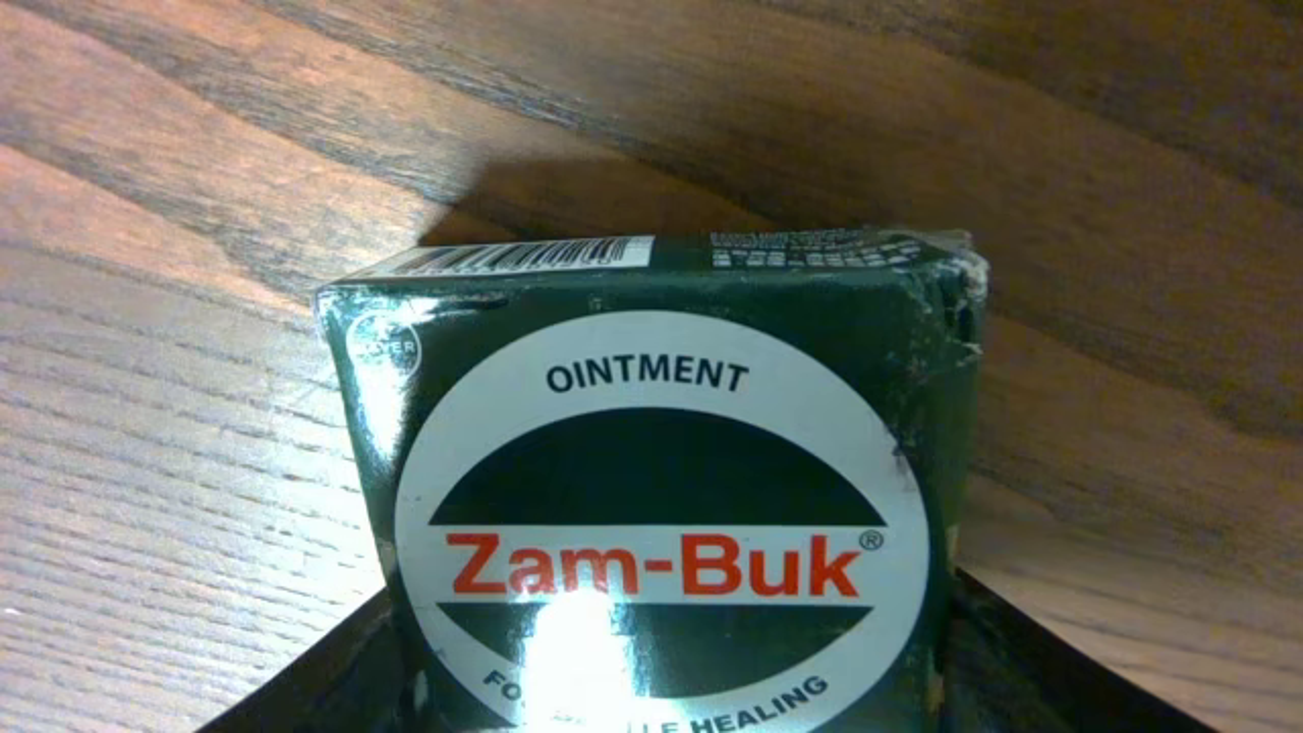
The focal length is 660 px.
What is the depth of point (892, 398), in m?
0.062
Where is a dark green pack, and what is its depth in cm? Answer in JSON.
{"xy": [658, 410], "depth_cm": 6.4}
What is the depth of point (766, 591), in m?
0.069
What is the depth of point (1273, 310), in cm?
7.9
